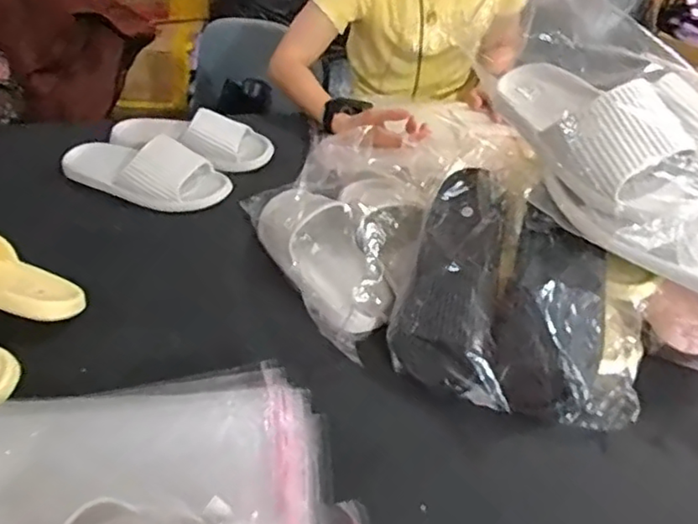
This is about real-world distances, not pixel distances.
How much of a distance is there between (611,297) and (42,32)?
4.829 feet

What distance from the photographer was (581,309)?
0.629 meters

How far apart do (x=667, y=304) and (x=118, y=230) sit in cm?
70.9

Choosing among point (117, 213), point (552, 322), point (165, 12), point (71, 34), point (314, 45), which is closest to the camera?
point (552, 322)

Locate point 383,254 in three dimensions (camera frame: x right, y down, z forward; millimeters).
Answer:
(43, -9, 756)

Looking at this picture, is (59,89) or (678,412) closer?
(678,412)

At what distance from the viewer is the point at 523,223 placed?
696 millimetres

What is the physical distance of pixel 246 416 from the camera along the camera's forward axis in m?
0.587

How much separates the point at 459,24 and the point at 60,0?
3.138 feet

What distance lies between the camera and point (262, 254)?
0.837 m

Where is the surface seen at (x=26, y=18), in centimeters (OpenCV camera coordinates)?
(-75.5, -57.0, 144.9)

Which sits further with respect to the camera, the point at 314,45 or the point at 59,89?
the point at 59,89

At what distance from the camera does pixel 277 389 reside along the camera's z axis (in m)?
0.596

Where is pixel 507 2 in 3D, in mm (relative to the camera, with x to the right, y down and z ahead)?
(332, -543, 1299)

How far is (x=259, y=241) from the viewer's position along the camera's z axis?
2.788 feet

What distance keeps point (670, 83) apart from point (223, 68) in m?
1.216

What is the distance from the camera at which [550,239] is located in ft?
2.229

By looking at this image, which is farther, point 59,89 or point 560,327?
point 59,89

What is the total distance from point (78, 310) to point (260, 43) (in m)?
1.034

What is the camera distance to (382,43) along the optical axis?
124.7 centimetres

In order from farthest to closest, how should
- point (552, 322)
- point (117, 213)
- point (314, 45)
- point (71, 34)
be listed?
point (71, 34), point (314, 45), point (117, 213), point (552, 322)

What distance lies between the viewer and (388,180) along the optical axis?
2.909 ft

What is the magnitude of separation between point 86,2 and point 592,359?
1474 millimetres
